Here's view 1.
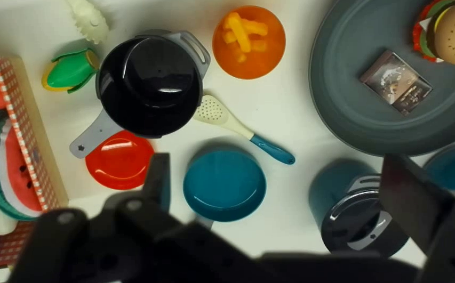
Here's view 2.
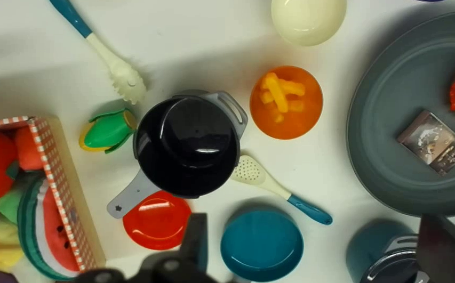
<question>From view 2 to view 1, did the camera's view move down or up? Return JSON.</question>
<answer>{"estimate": "down"}</answer>
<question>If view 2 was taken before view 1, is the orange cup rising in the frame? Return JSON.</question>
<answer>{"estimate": "yes"}</answer>
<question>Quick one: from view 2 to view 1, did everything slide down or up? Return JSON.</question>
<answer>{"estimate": "up"}</answer>
